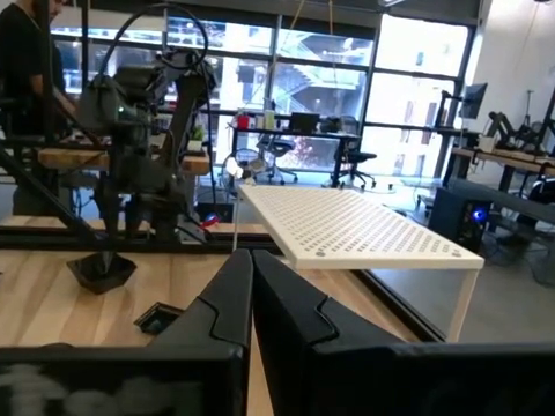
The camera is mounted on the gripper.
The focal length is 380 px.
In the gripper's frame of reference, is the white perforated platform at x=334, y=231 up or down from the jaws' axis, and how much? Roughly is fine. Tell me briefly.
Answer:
It's 0.15 meters down in the gripper's frame.
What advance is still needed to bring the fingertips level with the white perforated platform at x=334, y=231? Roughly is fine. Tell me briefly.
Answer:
0.35 meters along the approach axis.
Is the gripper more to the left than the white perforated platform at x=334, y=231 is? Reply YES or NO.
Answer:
YES
